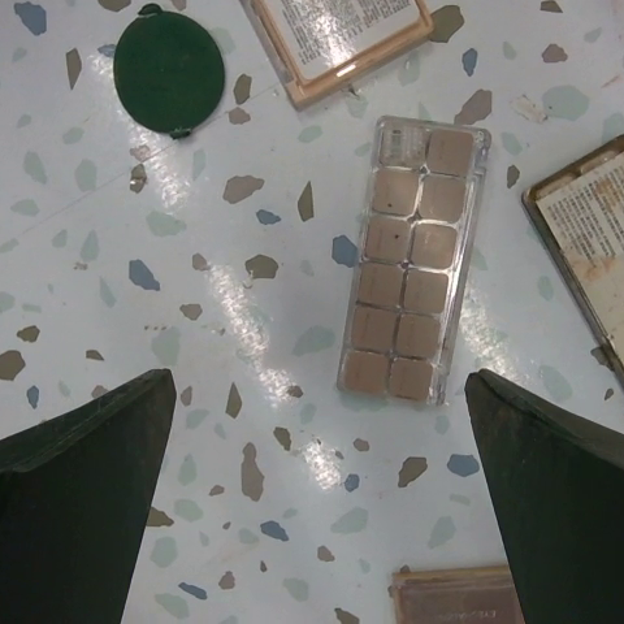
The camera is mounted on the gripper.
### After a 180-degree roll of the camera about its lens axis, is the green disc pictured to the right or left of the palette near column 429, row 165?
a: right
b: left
a

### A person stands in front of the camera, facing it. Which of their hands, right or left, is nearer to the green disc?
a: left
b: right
b

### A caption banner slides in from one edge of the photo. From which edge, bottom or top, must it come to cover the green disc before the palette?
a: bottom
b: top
b

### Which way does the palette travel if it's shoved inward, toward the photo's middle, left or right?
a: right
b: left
b

